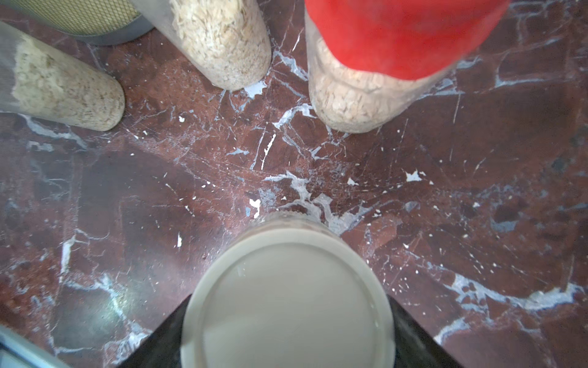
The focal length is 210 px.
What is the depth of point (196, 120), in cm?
20.2
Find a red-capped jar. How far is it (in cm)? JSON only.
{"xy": [382, 47], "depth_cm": 6.6}
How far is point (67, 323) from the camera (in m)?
0.23
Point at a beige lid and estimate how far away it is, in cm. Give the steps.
Pixel: (288, 304)
Edges: (192, 296), (385, 296)
Span in the image = 385 - 192 = 193 px
True span ~ 7.2 cm
Distance = focal length * true span / span in the image = 210 * 7.2 / 193 = 7.8 cm
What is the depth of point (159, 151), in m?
0.21
